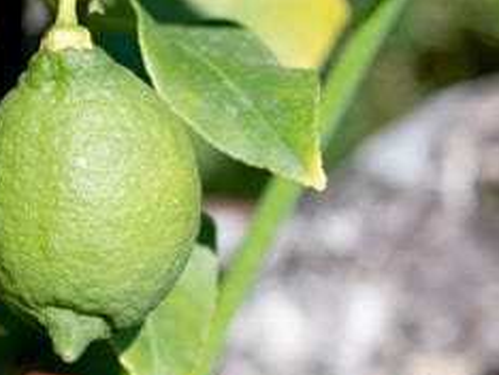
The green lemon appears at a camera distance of 501 mm.
